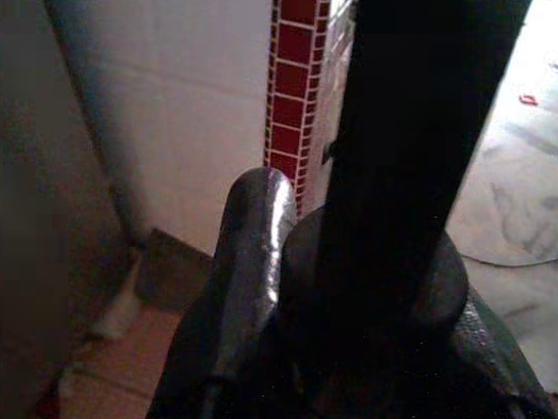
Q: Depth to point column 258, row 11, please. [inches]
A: 21.2
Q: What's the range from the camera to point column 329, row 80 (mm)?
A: 640
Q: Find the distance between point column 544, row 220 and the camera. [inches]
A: 47.2
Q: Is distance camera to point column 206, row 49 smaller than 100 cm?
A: Yes.
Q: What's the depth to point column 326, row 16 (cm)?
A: 51.3
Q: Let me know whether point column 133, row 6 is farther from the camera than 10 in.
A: Yes.
